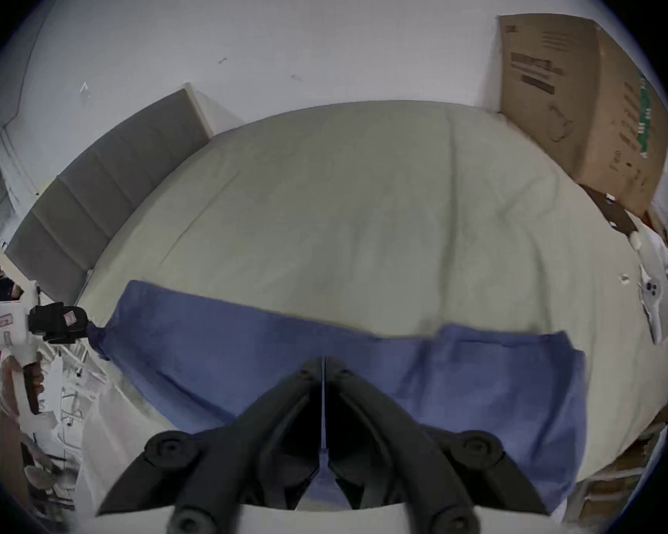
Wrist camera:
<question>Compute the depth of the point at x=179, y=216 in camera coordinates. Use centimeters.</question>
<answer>43.1 cm or so.</answer>
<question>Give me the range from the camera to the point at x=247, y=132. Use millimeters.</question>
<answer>Estimated at 785 mm.</answer>
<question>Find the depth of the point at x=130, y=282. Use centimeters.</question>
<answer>Roughly 32.1 cm from the viewpoint.</answer>
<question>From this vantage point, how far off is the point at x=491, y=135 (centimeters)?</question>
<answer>Somewhere near 45.1 cm.</answer>
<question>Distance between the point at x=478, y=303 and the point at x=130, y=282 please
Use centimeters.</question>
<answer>I get 59.0 cm.</answer>
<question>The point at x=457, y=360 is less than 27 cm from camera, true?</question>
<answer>Yes</answer>
